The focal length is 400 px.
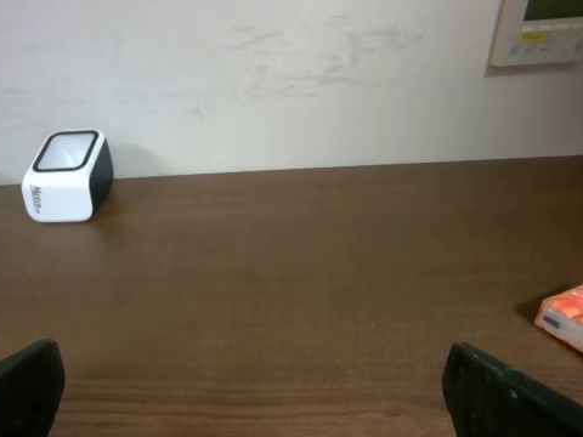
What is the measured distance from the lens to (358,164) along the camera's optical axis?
0.64 m

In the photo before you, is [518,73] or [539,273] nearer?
[539,273]

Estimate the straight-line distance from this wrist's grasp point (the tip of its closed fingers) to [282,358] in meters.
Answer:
0.23

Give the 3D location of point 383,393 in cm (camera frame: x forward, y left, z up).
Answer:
(28.4, -6.4, -12.3)

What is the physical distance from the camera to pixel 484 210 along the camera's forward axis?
0.52 m

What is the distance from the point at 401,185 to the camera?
22.86 inches

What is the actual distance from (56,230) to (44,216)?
0.099 feet

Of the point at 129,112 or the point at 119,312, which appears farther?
the point at 129,112

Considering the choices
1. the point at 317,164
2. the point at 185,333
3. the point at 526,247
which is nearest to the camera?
the point at 185,333

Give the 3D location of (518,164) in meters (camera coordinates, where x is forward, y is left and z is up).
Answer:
(0.642, -0.347, 0.084)

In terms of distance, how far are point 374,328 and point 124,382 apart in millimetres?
204

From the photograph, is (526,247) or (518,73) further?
(518,73)

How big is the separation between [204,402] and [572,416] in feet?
0.83

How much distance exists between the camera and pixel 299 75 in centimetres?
56.8

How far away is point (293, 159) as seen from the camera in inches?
24.70

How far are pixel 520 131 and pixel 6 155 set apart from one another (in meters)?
0.81

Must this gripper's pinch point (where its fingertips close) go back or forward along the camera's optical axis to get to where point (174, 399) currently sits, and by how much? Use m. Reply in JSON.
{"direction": "forward", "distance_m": 0.180}

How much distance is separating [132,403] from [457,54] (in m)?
0.58

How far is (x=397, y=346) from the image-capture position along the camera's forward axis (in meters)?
0.32

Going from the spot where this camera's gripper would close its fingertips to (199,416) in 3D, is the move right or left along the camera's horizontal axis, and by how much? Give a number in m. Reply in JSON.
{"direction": "left", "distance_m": 0.053}

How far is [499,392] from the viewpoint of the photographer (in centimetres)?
7.9

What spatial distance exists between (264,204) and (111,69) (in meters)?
0.29

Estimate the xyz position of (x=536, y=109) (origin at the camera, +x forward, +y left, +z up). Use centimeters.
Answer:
(62.4, -36.3, 16.3)

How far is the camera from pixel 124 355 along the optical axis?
30.8 centimetres

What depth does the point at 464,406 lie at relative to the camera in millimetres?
91

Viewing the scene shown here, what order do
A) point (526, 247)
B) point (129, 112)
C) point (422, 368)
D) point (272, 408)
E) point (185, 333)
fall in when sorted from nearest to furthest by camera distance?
point (272, 408)
point (422, 368)
point (185, 333)
point (526, 247)
point (129, 112)

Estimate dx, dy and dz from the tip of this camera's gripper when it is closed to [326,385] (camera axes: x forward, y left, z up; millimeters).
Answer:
(195, -34, -87)
